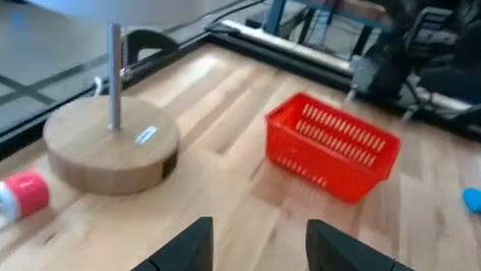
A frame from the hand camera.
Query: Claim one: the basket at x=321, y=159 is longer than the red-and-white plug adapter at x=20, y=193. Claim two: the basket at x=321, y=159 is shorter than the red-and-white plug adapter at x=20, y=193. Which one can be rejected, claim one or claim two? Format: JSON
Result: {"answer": "claim two"}
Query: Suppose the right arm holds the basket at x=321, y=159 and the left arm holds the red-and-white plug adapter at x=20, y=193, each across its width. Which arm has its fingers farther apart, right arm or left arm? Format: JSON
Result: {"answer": "right arm"}
